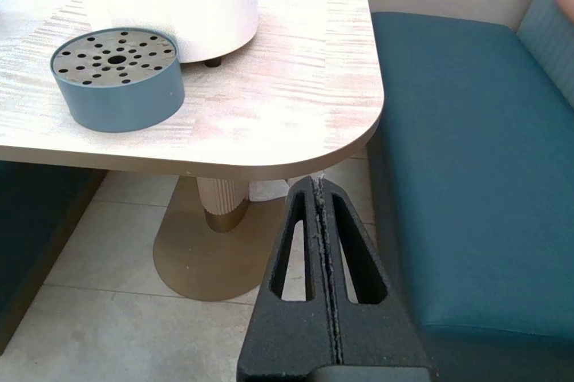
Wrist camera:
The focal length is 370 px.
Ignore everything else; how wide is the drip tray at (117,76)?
Approx. 4.4 inches.
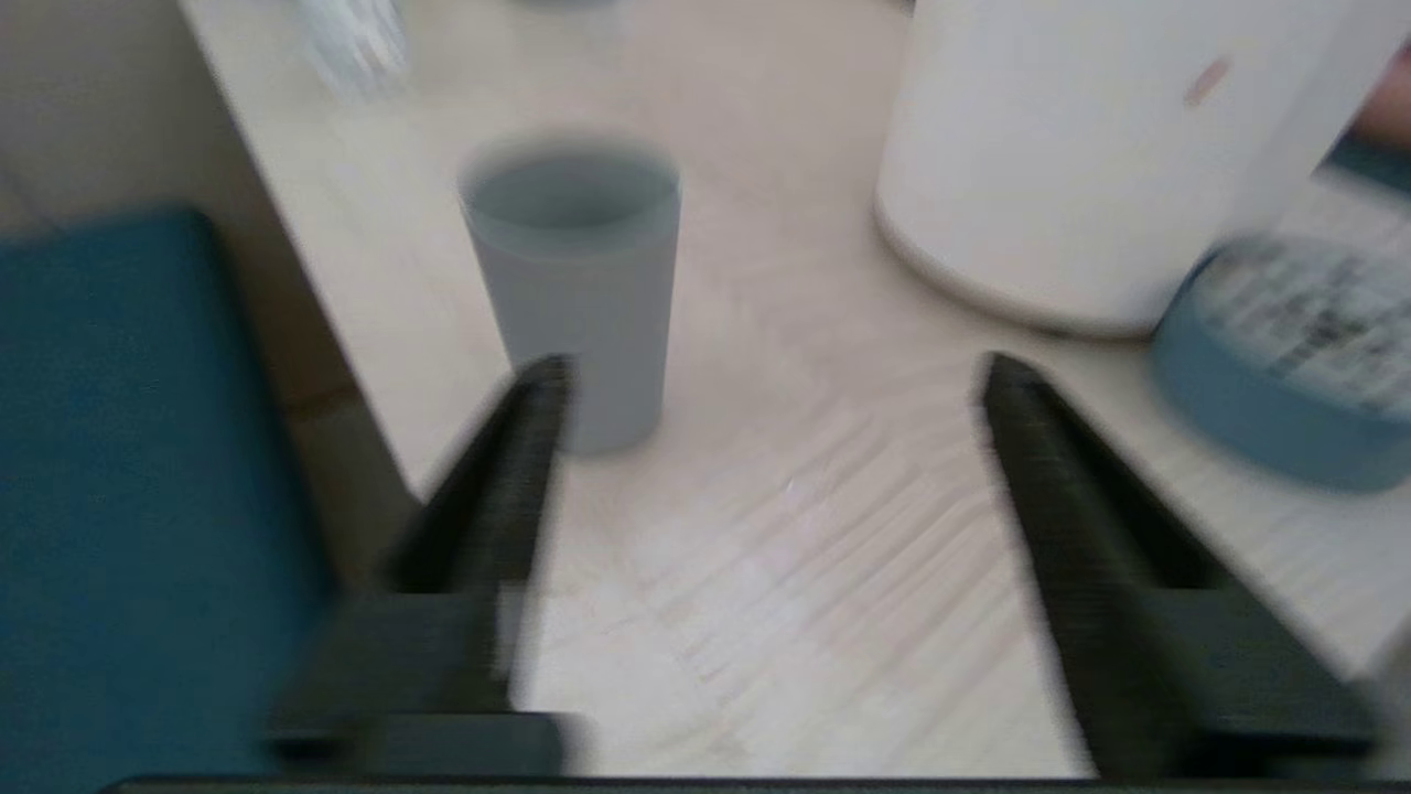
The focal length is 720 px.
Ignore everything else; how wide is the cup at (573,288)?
Approx. 2.7 inches.
